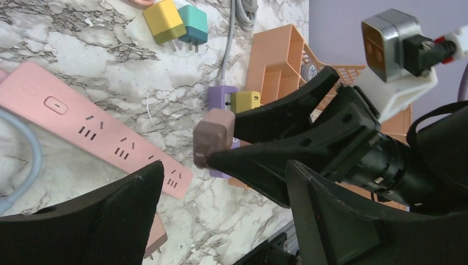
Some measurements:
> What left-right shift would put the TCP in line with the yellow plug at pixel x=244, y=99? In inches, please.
right by 0.9
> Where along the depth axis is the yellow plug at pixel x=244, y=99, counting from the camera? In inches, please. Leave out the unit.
15.4
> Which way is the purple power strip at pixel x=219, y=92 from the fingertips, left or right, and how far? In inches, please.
left by 0.7
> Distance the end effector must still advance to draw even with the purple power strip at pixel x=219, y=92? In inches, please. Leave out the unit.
9.0
